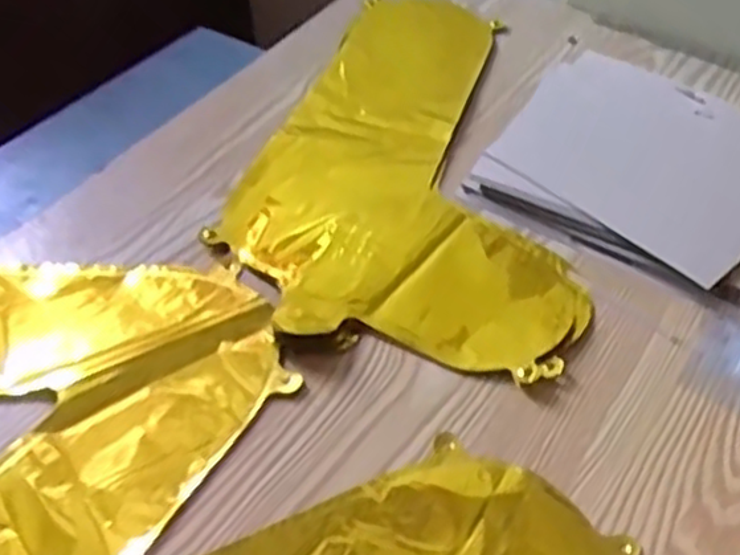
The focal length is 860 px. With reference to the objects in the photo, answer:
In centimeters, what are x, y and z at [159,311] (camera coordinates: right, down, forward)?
(-13.1, 2.2, 56.0)

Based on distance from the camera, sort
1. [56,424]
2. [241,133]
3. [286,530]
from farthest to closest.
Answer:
[241,133], [56,424], [286,530]

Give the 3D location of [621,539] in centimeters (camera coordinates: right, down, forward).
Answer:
(12.7, 13.3, 42.2)

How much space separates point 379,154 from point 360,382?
0.707ft

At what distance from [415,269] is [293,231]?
9.0cm

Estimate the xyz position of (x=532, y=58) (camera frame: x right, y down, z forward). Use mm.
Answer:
(143, -191, 747)

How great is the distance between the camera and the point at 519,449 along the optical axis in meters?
0.463

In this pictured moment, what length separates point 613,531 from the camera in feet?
1.393

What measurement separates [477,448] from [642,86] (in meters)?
0.361

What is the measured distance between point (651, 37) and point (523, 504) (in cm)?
53.4

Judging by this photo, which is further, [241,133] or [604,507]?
[241,133]

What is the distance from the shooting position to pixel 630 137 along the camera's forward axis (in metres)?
0.628

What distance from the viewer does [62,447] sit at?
0.479m

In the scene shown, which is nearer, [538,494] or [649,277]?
[538,494]

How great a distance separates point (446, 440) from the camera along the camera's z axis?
0.469 metres

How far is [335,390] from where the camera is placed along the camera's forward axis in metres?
0.500

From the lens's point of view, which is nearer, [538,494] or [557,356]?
[538,494]

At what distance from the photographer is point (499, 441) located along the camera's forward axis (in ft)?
1.533

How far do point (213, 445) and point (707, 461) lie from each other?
26.9cm

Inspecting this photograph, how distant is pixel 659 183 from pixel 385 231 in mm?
200

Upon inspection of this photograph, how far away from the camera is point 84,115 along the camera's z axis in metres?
0.755

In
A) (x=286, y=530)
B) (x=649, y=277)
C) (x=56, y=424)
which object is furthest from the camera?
(x=649, y=277)

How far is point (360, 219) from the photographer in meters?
0.607
